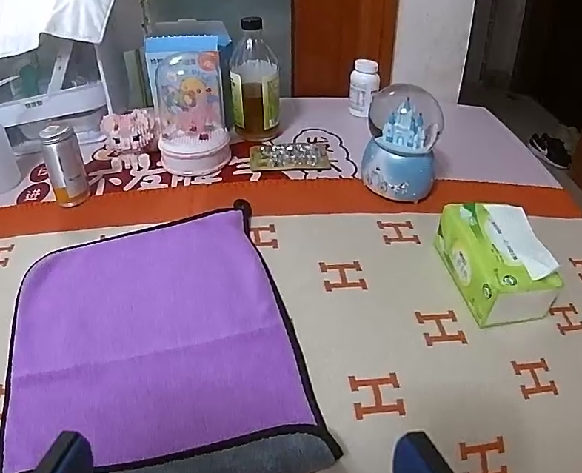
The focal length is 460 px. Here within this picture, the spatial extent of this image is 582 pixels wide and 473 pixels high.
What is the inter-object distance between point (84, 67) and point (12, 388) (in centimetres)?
50.7

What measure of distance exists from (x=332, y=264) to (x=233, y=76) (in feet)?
1.099

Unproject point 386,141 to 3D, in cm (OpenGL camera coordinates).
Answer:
(12.5, 12.5, -57.3)

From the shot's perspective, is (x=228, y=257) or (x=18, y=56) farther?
(x=18, y=56)

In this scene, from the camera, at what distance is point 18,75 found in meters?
0.614

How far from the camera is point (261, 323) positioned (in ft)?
1.421

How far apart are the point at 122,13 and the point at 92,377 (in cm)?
58.3

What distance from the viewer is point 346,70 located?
2.815 feet

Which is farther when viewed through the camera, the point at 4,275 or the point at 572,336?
the point at 4,275

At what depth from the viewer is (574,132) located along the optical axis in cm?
257.5

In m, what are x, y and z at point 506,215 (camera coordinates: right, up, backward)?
(0.248, 0.032, -0.484)

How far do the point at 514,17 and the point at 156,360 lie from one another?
11.613 feet

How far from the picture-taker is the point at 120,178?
63.8cm

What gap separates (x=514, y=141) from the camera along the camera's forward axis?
2.573 ft

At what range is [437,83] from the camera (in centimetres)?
87.6

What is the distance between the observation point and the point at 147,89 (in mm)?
755

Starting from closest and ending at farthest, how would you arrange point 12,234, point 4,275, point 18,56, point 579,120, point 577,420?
point 577,420
point 4,275
point 12,234
point 18,56
point 579,120
